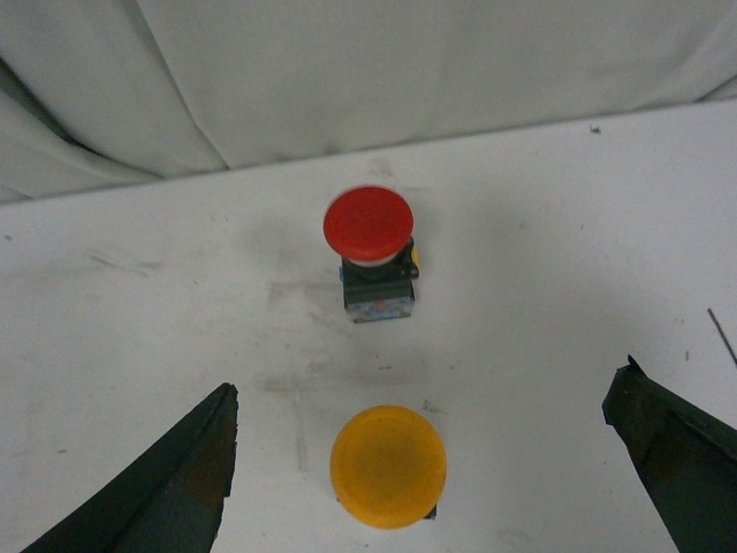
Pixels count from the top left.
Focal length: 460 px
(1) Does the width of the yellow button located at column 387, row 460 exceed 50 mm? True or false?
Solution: false
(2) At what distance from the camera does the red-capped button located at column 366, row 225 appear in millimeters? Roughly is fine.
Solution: 188 mm
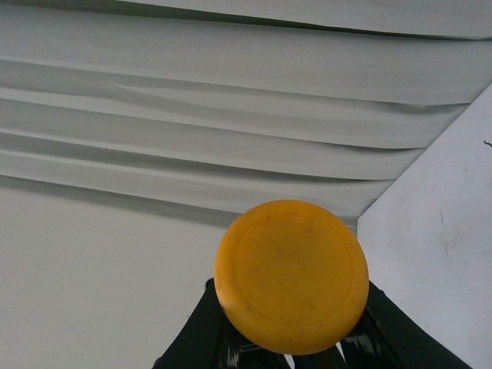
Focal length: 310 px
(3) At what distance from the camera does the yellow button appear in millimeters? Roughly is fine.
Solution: 67 mm
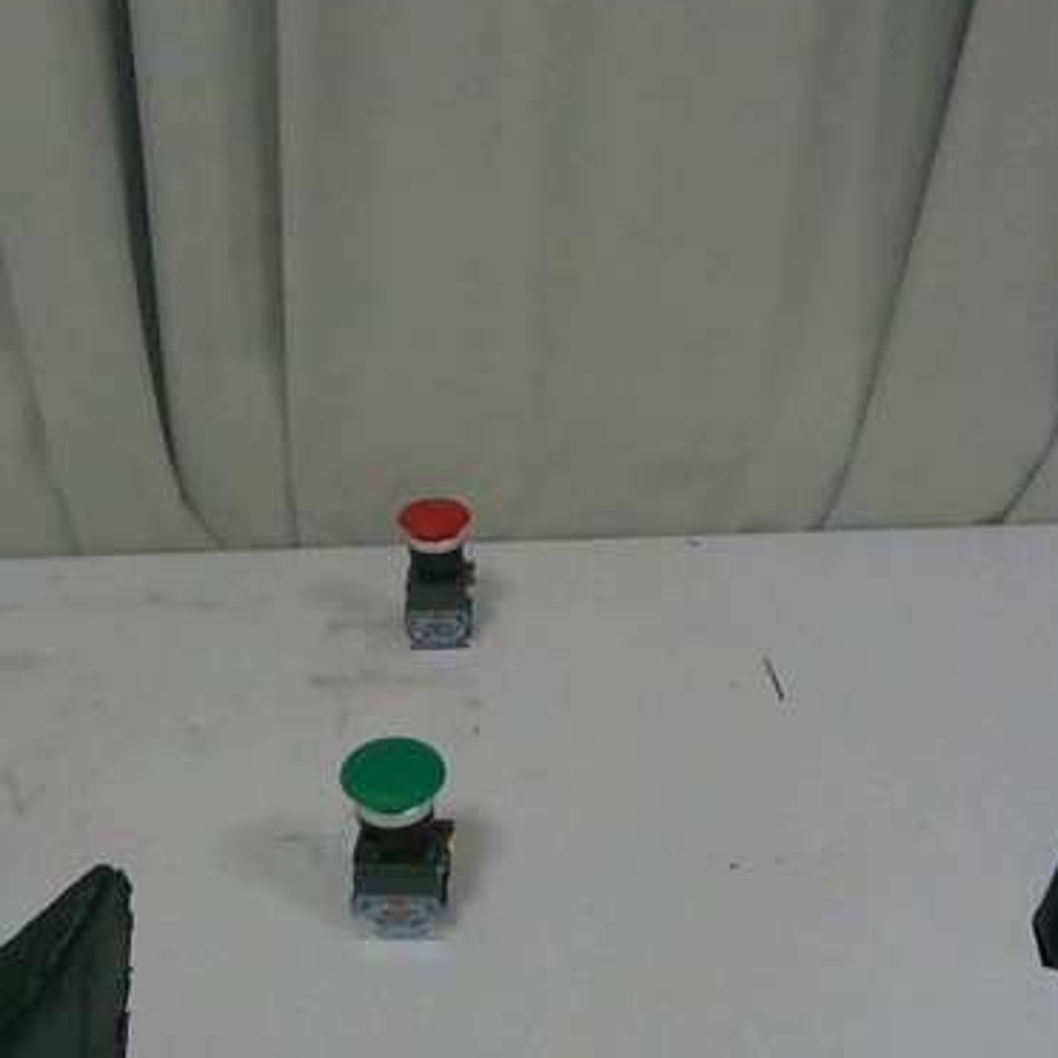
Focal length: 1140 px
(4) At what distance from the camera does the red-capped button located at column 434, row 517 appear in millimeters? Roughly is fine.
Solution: 580 mm
